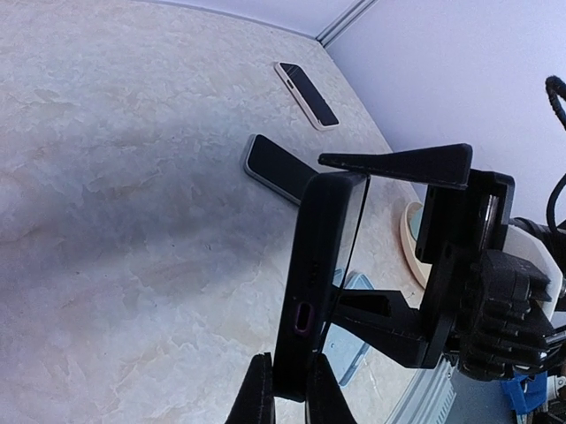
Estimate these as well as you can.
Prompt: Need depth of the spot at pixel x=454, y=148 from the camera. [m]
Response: About 0.132 meters.

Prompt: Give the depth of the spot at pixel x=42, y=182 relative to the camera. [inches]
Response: About 8.1 inches.

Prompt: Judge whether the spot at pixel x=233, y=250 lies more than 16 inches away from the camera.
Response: No.

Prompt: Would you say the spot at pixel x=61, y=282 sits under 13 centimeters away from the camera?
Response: No.

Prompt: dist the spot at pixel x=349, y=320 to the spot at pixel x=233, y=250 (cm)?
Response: About 17.3 centimeters.

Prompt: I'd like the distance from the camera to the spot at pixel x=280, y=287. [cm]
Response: About 32.3 centimeters.

